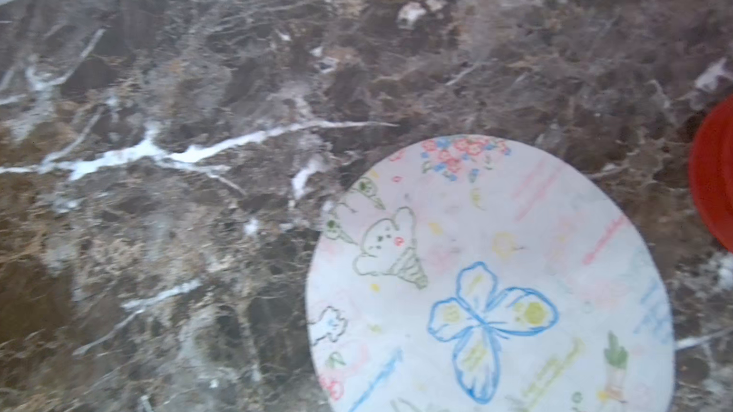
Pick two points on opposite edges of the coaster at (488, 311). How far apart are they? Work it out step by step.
Physical size ≈ 17.9 cm
Edge pixels: (309, 335), (669, 303)
Size in the image = √((669 − 309)² + (335 − 303)²) = 361 px
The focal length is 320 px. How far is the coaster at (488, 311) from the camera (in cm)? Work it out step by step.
Depth = focal length × physical size / size in the image = 320 × 17.9 / 361 = 15.9 cm
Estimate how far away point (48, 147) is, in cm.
19.7
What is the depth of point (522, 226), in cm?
16.5
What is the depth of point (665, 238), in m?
0.161
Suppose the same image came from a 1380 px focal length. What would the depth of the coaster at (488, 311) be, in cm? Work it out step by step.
Depth = focal length × physical size / size in the image = 1380 × 17.9 / 361 = 68.4 cm
